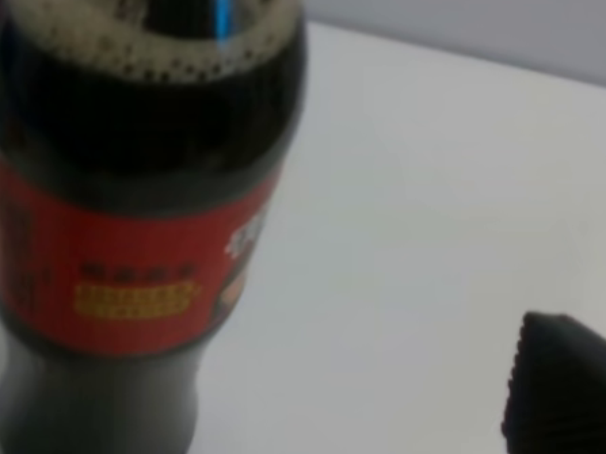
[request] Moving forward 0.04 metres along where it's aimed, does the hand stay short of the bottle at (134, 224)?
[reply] no
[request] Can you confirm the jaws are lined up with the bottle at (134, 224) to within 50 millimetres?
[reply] yes
